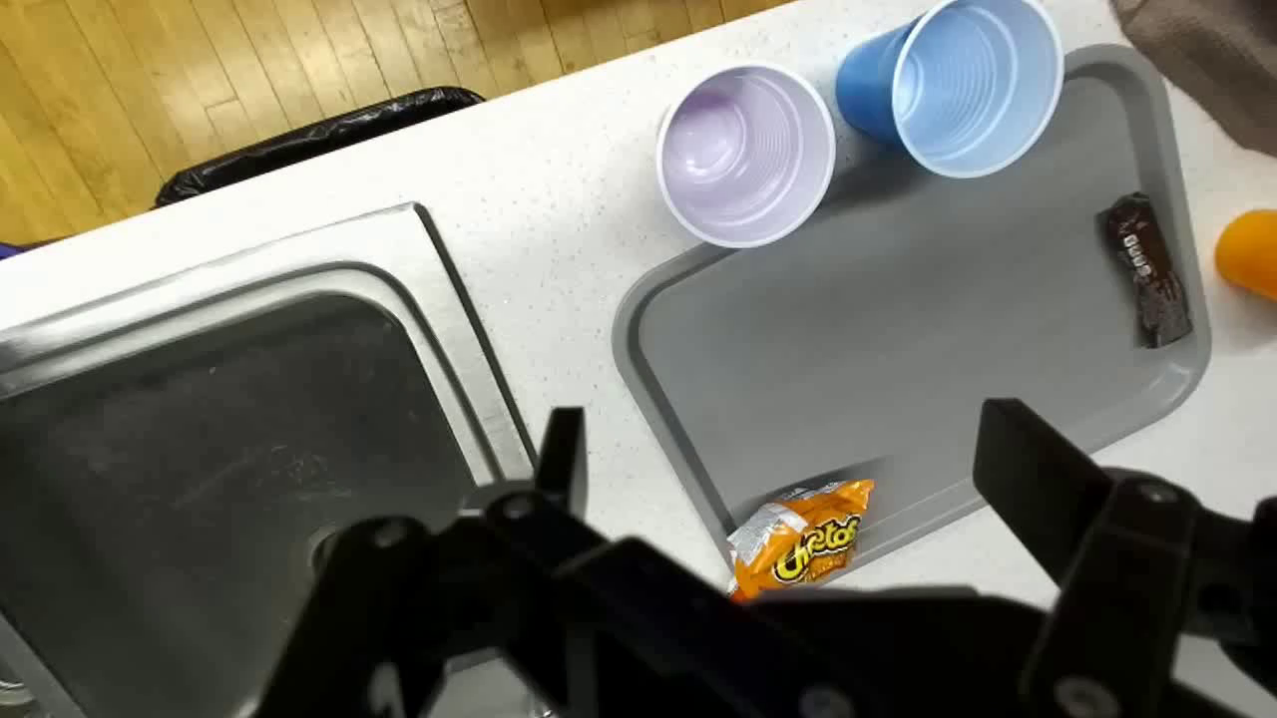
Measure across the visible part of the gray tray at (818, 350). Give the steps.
Actual size ≈ 41.3 cm
Edges: (672, 465), (1184, 200)
Size in the image = sqrt((1184 - 672)^2 + (465 - 200)^2) = 577 px
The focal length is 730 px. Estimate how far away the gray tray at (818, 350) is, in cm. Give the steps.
Depth = focal length * actual size / size in the image = 730 * 41.3 / 577 = 52.3 cm
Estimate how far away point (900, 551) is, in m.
0.612
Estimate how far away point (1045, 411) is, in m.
0.580
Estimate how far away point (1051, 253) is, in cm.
53.2
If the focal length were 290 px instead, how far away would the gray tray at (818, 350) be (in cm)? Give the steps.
Depth = focal length * actual size / size in the image = 290 * 41.3 / 577 = 20.8 cm
